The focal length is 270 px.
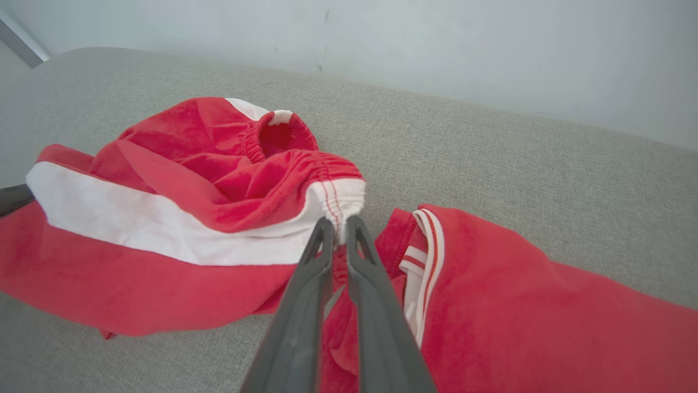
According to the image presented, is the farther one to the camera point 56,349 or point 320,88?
point 320,88

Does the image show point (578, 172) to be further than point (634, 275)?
Yes

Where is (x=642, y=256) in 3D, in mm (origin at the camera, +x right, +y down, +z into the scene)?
(197, 40, 171)

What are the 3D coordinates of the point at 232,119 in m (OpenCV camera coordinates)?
(-0.097, -0.064, 0.220)

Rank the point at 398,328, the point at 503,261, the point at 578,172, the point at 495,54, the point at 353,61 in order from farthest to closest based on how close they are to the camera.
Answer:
1. the point at 353,61
2. the point at 495,54
3. the point at 578,172
4. the point at 503,261
5. the point at 398,328

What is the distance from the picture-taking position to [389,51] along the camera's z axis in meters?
0.409

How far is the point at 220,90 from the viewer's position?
0.308 meters

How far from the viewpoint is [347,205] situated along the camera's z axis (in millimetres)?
99

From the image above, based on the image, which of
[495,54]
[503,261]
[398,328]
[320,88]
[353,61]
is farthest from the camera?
[353,61]

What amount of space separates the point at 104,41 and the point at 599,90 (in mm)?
1049

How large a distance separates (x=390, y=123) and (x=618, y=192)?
0.191m

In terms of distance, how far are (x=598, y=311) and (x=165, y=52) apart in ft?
2.734

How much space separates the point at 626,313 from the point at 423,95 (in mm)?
240

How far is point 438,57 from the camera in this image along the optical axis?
15.19 inches

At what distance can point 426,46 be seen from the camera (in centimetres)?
38.1

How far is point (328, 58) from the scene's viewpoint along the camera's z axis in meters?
0.459

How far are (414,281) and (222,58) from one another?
613 millimetres

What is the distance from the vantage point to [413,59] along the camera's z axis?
0.403 metres

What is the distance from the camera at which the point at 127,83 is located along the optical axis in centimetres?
33.5

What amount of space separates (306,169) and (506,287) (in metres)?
0.120

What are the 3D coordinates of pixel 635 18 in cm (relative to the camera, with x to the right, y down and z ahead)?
(30.4, -19.0, 26.4)

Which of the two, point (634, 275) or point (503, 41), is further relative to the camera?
point (503, 41)

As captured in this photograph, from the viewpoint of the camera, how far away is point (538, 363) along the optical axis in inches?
4.82
